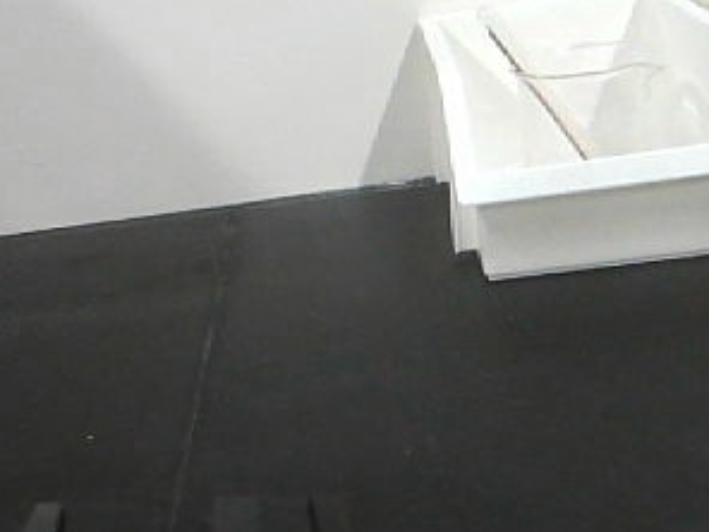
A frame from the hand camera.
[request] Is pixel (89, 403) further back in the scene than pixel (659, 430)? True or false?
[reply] true
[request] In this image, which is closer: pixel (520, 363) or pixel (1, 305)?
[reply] pixel (520, 363)
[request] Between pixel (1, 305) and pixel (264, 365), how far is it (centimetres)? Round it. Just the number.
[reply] 22
